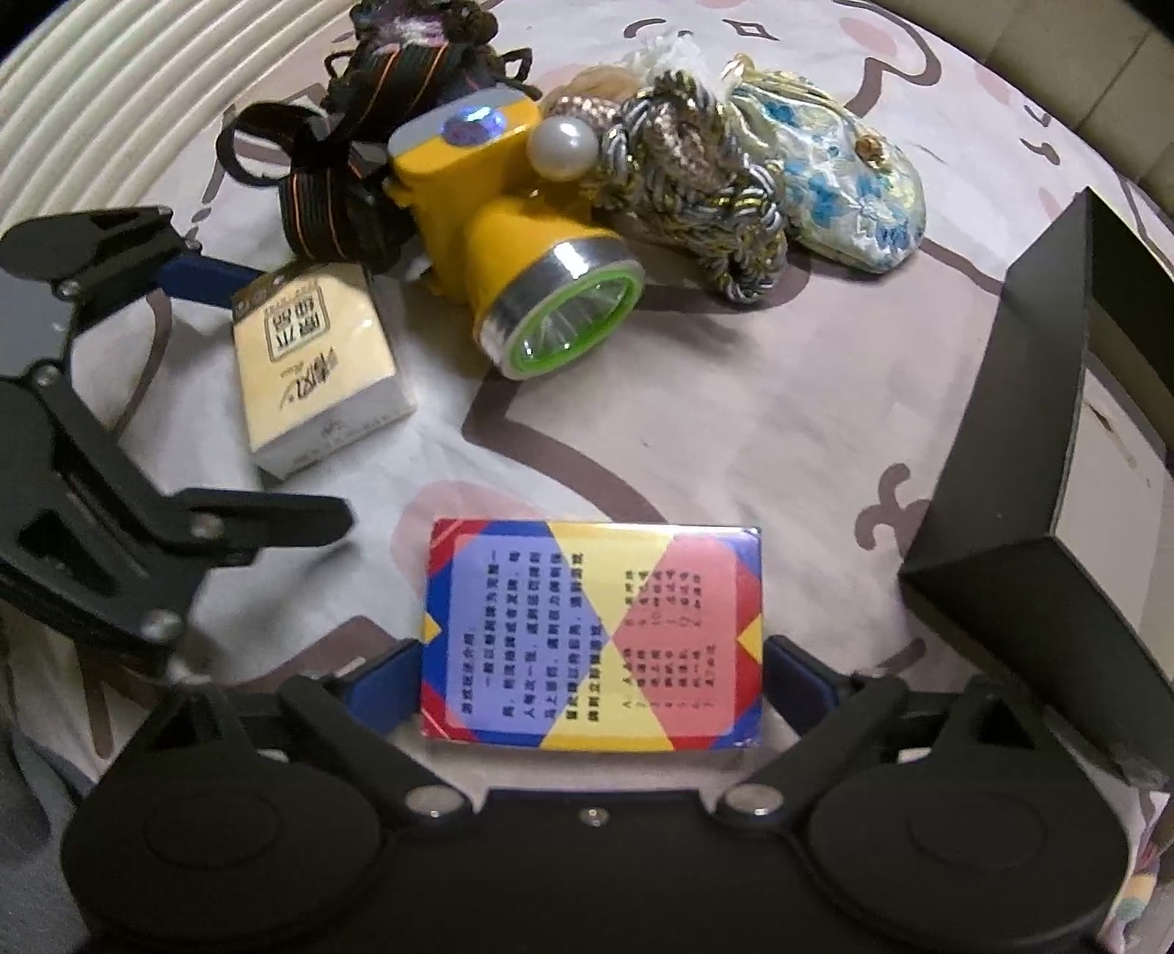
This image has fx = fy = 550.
A ruler laid along the colourful card box @ (588,639) would read about 81 millimetres.
From the lens, the blue-flowered brocade pouch @ (844,191) is about 161 millimetres away.
Side to side, the width of the colourful card box @ (588,639) is about 54 millimetres.
The yellow headlamp @ (529,250) lies at roughly 124 millimetres from the camera.
From the lens, the open black box @ (1028,456) is about 109 millimetres away.
